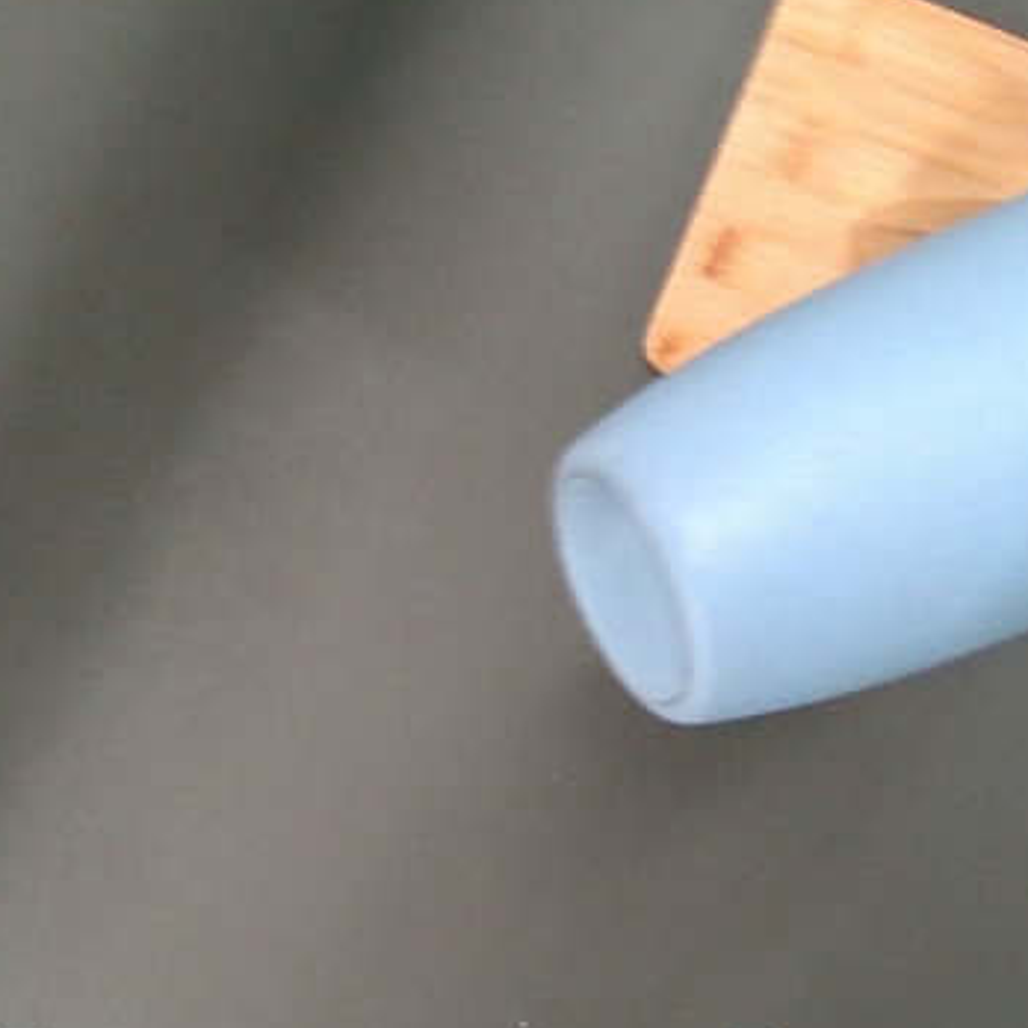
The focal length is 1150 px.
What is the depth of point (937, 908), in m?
0.578
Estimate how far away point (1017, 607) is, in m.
0.195
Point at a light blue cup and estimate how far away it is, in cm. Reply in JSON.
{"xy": [1008, 423], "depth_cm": 17.9}
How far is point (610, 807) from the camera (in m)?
0.579
